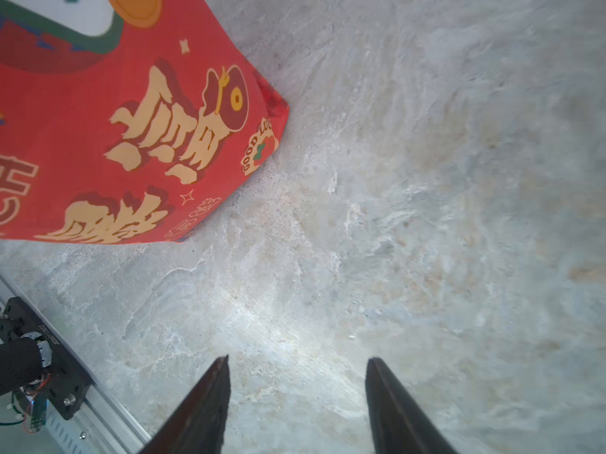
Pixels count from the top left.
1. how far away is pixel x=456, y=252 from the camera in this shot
It's 0.233 m away.
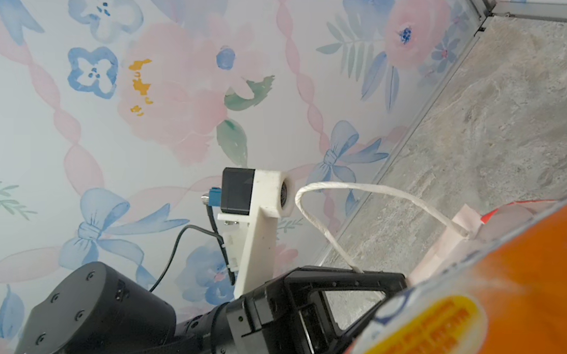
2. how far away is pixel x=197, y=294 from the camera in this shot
It's 0.697 m away.
